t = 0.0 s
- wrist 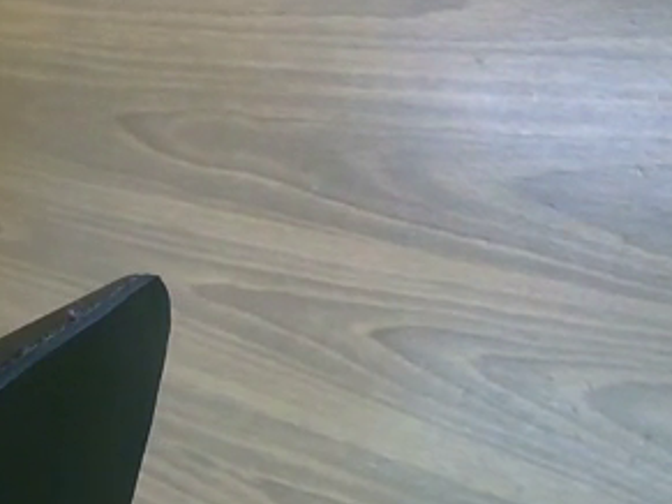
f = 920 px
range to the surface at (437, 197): 0.338m
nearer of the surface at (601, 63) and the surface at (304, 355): the surface at (601, 63)
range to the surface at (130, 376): 0.139m
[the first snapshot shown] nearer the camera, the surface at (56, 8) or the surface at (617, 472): the surface at (617, 472)
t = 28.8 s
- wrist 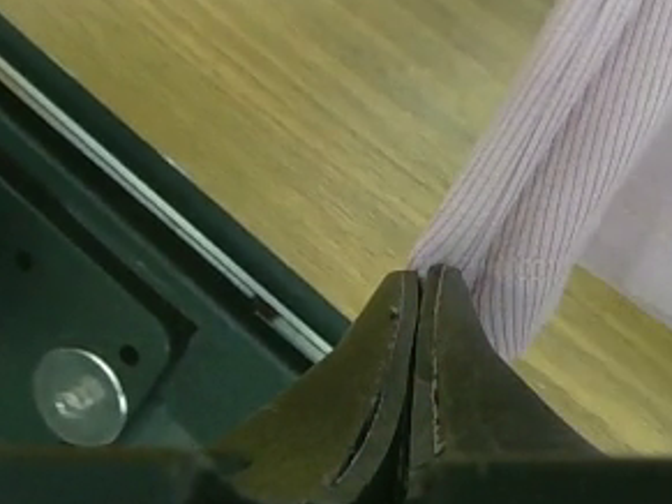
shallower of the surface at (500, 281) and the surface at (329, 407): the surface at (329, 407)
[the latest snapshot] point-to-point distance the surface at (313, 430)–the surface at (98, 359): 0.196m
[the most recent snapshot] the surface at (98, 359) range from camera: 0.271m
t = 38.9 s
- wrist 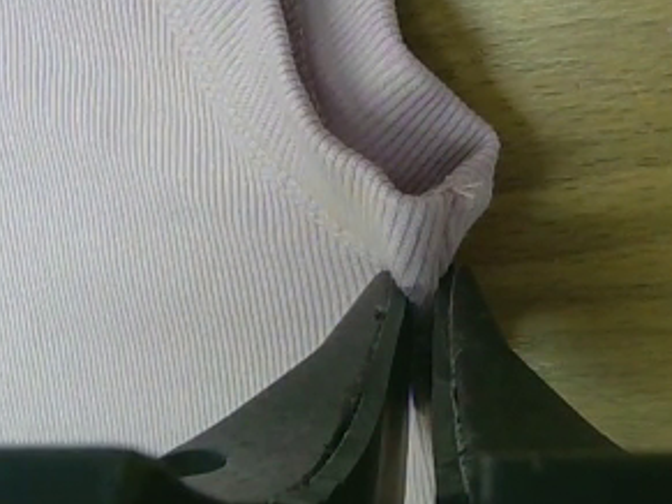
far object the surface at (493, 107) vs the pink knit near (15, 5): the pink knit near (15, 5)
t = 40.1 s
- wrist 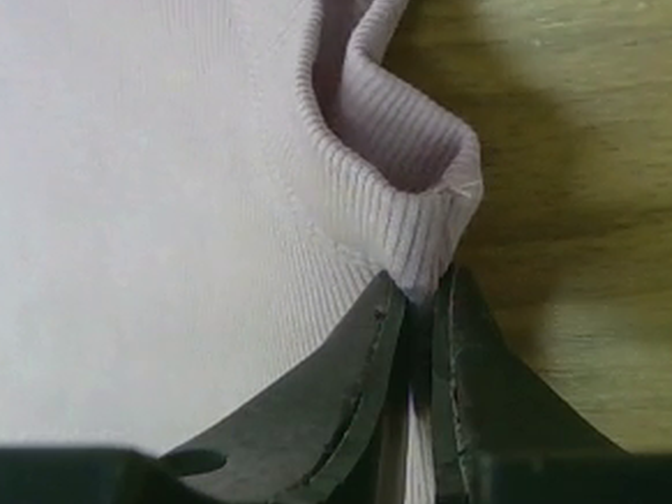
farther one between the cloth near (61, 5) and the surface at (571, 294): the cloth near (61, 5)
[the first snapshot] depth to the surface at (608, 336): 0.296m
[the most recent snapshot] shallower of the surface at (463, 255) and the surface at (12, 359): the surface at (463, 255)
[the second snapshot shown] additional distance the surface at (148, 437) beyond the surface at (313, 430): 0.193m
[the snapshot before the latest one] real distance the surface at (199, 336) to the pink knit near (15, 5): 0.073m
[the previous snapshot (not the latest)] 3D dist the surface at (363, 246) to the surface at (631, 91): 0.053m
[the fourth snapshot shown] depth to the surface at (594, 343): 0.166m
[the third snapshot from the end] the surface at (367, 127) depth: 0.222m
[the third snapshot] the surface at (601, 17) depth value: 0.132m
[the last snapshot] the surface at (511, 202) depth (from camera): 0.165m
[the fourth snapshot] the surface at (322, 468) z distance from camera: 0.075m
